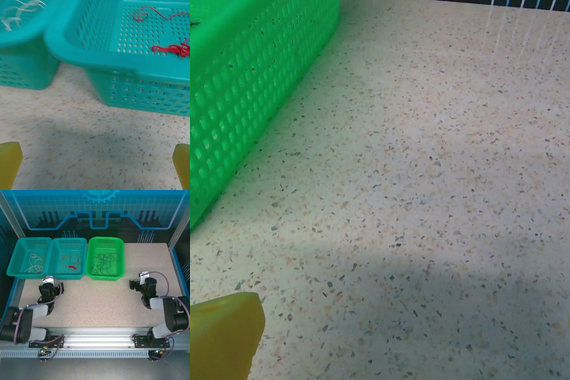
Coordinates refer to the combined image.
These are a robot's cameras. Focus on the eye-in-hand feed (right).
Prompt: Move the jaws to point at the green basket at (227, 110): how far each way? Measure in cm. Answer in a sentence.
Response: The alignment correction needed for the green basket at (227, 110) in the gripper's frame is 10.4cm to the left and 3.8cm up.

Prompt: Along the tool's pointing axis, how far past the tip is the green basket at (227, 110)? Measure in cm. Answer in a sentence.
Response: The remaining forward travel before the fingers are even with the green basket at (227, 110) is 10.5cm.

